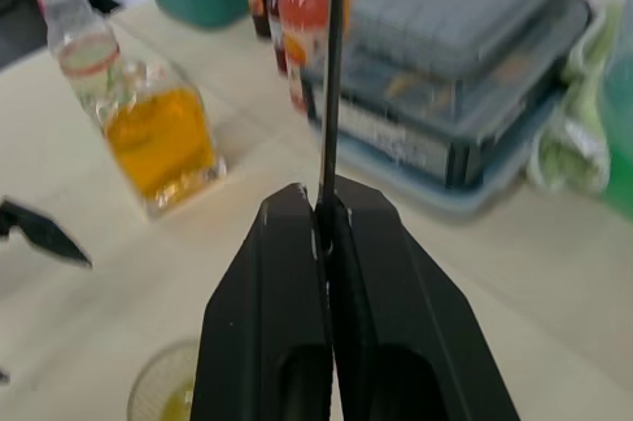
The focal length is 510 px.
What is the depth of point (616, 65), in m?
0.350
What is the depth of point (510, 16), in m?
0.396
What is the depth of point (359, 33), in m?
0.440
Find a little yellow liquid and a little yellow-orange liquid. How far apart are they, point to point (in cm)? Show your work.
Little yellow liquid: at (175, 419), depth ≈ 29.6 cm
Little yellow-orange liquid: at (157, 136), depth ≈ 42.9 cm
Difference across the image ≈ 17.6 cm
Depth difference = 42.9 - 29.6 = 13.3 cm
Straight-line distance = sqrt(difference across the image^2 + depth difference^2) = sqrt(17.6^2 + 13.3^2) = 22.1 cm
